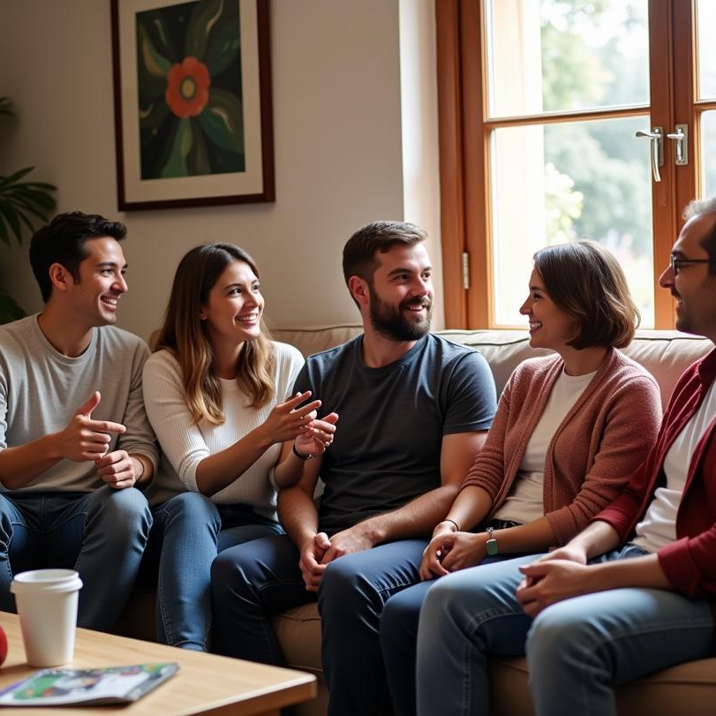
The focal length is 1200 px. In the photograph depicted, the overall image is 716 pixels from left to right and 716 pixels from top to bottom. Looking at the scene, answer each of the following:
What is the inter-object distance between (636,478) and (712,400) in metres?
0.22

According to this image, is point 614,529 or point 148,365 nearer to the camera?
point 614,529

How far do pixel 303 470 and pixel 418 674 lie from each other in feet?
2.65

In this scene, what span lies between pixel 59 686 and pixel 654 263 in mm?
2011

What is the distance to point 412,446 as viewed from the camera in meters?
2.70

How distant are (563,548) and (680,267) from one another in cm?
54

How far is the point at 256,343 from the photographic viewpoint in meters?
3.03

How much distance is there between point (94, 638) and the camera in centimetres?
204

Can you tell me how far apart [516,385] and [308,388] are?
0.56m

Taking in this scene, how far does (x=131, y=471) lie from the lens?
288cm

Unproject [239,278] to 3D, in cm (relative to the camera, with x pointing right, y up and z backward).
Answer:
(-30, 20, -301)

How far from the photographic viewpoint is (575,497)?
2.36m

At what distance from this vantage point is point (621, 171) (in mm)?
3255

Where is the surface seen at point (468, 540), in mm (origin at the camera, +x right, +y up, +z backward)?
(213, -353, -2327)

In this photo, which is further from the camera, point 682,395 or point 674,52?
point 674,52

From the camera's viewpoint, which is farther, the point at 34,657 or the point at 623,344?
the point at 623,344

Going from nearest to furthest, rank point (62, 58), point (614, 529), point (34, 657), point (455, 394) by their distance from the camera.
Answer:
point (34, 657)
point (614, 529)
point (455, 394)
point (62, 58)

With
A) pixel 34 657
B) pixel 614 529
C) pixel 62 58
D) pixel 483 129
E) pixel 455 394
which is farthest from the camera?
pixel 62 58

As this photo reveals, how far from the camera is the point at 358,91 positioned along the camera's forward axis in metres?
3.55

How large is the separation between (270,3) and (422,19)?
1.76ft

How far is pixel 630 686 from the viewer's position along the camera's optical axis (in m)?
1.93

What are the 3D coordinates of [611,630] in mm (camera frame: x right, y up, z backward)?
(396, -426, -1879)

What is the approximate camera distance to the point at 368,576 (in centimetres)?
234
